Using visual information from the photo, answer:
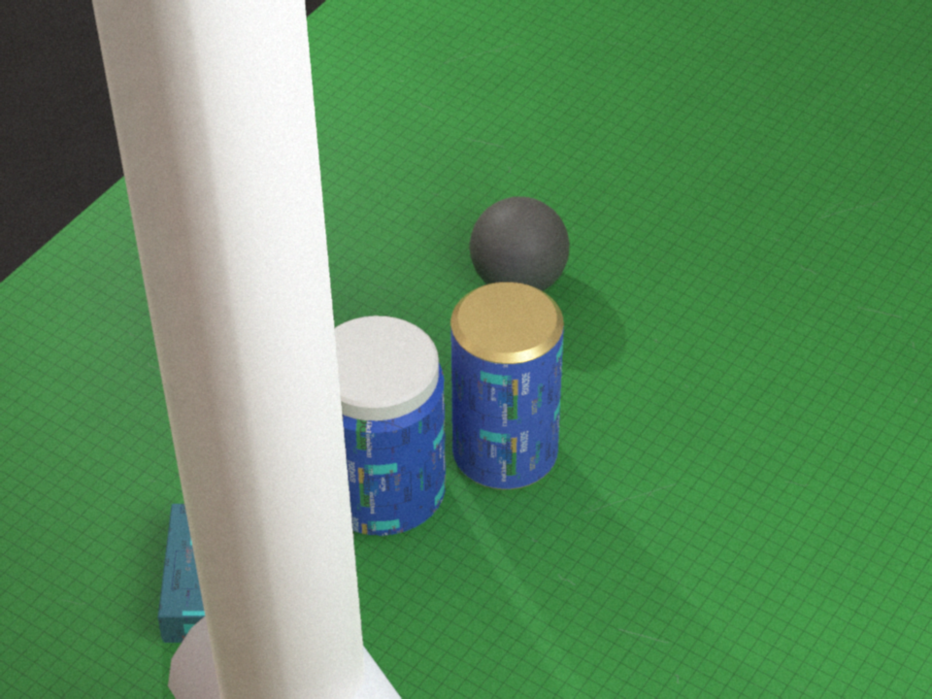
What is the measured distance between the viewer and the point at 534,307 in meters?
1.22

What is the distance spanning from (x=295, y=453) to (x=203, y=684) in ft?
0.69

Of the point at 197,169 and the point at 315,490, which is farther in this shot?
the point at 315,490

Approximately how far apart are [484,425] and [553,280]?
17.0cm

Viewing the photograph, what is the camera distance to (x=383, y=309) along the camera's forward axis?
1388mm

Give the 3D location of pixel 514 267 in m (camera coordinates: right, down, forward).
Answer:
(0.031, -0.053, 1.352)

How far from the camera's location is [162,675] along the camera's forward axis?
1187 millimetres

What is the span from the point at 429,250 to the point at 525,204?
96mm

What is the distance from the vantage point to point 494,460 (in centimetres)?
125.6

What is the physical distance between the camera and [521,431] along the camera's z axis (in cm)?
123.7

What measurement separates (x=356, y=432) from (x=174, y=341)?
43.0 cm

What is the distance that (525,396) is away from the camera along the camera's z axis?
3.989 ft

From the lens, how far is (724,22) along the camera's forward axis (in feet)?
5.25

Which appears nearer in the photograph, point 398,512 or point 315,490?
point 315,490

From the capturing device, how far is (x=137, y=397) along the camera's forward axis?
1334 millimetres

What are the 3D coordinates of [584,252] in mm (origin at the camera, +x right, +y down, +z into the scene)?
(82, -66, 1425)

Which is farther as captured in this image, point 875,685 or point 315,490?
point 875,685
